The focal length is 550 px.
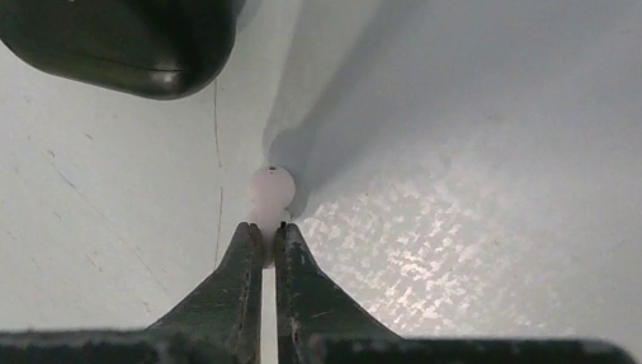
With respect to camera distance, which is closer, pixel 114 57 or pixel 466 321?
pixel 114 57

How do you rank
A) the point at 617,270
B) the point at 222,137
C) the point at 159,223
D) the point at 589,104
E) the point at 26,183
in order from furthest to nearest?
the point at 26,183 > the point at 159,223 > the point at 222,137 > the point at 617,270 > the point at 589,104

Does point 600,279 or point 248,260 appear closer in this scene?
point 248,260

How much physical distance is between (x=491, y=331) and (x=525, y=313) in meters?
0.013

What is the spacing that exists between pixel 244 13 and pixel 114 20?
2.9 cm

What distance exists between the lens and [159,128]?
0.159 m

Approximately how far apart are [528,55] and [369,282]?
8.4 cm

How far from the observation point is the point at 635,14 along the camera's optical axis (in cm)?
9.4

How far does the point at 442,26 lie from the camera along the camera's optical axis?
0.353 ft

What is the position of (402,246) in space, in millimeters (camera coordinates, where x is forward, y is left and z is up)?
(151, -22, -17)

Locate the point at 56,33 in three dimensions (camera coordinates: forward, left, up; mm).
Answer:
(116, 59, 33)

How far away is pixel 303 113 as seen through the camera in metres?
0.134

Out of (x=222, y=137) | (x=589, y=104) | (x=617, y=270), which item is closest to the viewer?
(x=589, y=104)

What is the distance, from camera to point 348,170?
14.1 centimetres

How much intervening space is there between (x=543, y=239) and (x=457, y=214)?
0.78 inches

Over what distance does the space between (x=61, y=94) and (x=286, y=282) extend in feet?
0.364

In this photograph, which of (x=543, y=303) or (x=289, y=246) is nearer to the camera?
(x=289, y=246)

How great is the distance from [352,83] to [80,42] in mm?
61

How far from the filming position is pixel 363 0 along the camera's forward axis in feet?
0.361

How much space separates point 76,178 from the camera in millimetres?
194

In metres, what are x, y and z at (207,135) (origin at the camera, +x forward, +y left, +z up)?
(0.153, 0.032, 0.013)

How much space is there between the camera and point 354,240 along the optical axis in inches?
6.17

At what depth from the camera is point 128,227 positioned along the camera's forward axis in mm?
202
